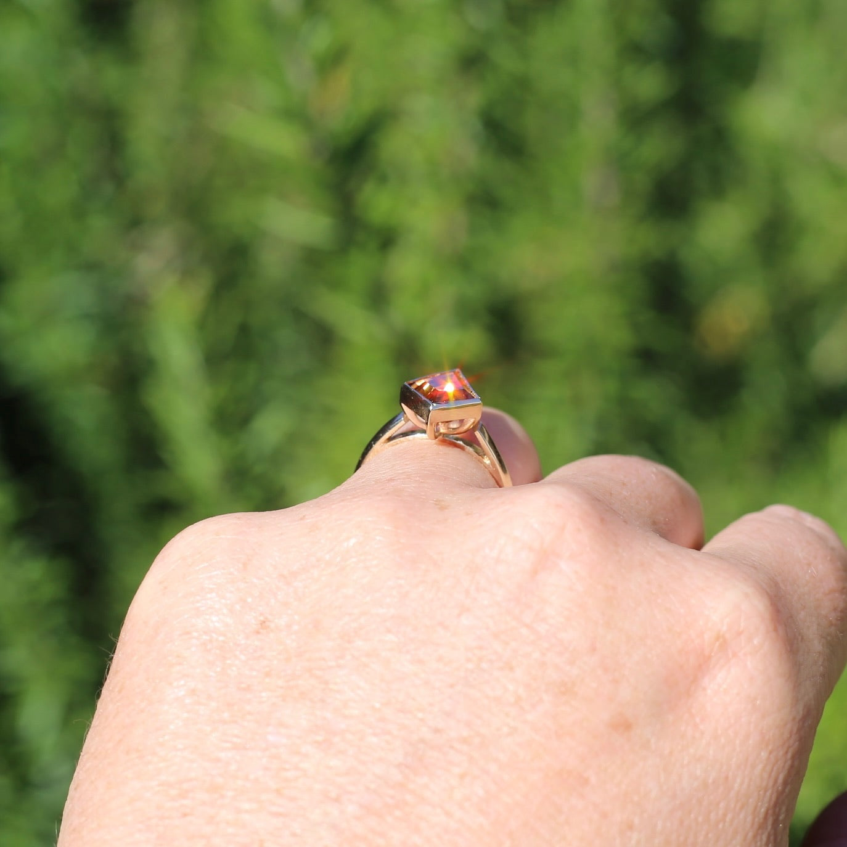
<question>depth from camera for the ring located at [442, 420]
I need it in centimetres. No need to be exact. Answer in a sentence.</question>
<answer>Along the camera's viewing axis, the ring located at [442, 420] is 17 centimetres out.</answer>
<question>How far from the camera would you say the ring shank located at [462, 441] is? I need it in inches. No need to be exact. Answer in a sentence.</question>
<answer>Measured from the camera, the ring shank located at [462, 441] is 7 inches away.</answer>
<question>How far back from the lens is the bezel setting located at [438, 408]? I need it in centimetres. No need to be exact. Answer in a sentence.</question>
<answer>The bezel setting located at [438, 408] appears at a camera distance of 17 centimetres.</answer>
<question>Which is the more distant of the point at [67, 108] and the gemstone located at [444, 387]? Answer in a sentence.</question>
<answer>Between the point at [67, 108] and the gemstone located at [444, 387], the greater distance from the camera belongs to the point at [67, 108].</answer>
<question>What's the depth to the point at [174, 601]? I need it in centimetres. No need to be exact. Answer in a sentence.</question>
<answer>From the lens, the point at [174, 601] is about 15 centimetres away.</answer>
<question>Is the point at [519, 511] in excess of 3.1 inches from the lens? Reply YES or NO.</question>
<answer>YES.</answer>
